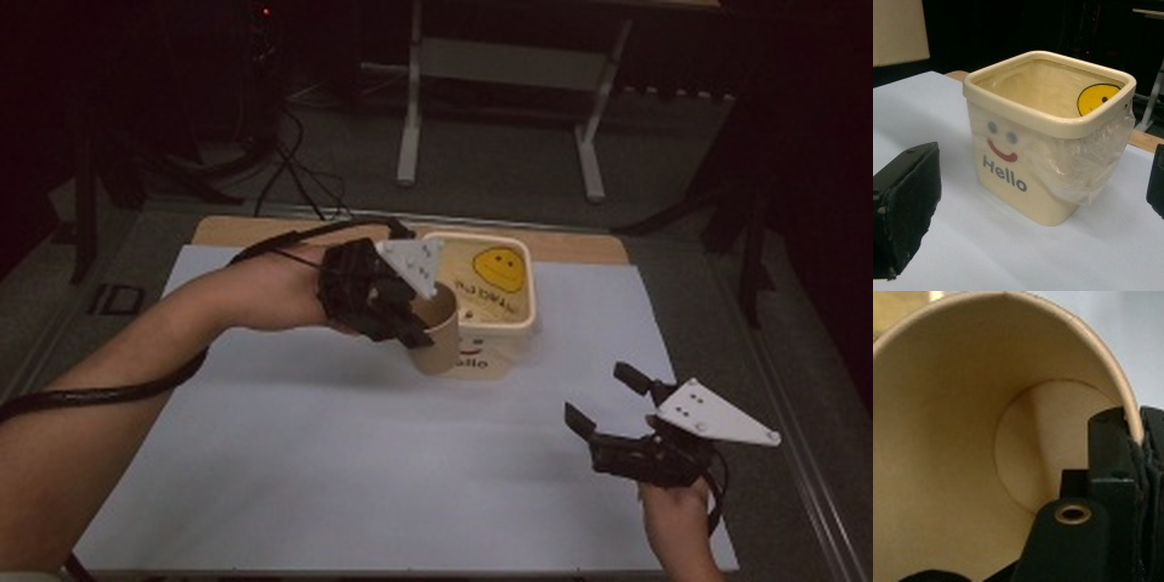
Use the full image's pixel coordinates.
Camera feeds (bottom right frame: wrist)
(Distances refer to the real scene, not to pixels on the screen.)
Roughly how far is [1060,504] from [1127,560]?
0.058 ft

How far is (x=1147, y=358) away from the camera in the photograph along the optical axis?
359 mm

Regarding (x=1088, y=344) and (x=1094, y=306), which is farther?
(x=1094, y=306)

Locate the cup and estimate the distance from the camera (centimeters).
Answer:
[956, 440], 17.7 centimeters

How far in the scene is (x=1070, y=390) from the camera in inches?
7.53

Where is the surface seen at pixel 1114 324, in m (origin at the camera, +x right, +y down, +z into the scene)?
(0.085, -0.099, 0.374)

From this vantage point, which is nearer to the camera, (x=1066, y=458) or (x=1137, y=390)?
(x=1066, y=458)

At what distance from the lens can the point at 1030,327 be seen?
12.7 cm

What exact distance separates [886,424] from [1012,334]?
0.152 feet

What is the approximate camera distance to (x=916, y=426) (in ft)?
0.502

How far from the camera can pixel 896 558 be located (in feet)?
0.414

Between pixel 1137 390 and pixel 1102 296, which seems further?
pixel 1102 296

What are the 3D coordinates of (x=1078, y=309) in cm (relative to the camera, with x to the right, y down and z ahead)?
(5.5, -11.4, 38.5)

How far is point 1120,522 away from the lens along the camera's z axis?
0.078 m

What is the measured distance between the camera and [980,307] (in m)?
0.108

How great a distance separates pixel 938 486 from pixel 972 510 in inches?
0.69

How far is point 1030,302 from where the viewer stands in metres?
0.098

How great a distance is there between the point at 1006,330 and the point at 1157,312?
0.913ft
